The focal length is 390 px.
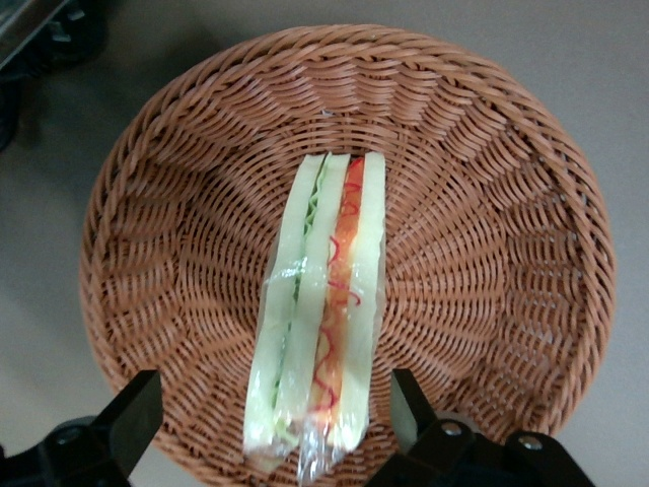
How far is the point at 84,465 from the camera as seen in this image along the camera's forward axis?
0.088 m

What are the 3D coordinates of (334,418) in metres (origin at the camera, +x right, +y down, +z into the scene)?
(0.003, 0.066, 0.153)

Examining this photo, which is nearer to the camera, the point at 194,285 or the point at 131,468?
the point at 131,468

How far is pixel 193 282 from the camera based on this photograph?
0.263m

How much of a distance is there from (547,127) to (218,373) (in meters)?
0.255

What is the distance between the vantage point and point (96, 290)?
0.730 feet

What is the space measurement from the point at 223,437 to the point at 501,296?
209 mm

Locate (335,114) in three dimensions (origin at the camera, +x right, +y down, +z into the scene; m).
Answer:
(0.005, -0.080, 0.232)

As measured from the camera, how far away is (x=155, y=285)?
0.256 m

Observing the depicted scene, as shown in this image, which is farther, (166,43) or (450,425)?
(166,43)

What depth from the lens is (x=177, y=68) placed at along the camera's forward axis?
242 millimetres

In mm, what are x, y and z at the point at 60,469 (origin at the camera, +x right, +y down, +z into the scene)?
(-61, 50, 90)

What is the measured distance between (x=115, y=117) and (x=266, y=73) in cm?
12.3

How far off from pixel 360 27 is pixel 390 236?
0.378 ft

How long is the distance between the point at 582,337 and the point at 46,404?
38.4 centimetres

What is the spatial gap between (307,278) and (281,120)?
0.344 ft

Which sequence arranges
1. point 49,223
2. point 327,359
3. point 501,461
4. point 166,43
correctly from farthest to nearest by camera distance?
point 49,223 → point 166,43 → point 327,359 → point 501,461

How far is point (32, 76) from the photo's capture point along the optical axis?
0.236 m

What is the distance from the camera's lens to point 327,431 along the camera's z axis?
0.152 m

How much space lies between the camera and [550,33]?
0.226 meters

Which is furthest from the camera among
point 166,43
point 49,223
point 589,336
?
point 49,223

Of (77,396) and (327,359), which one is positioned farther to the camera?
(77,396)

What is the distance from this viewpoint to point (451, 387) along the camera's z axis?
0.271 metres
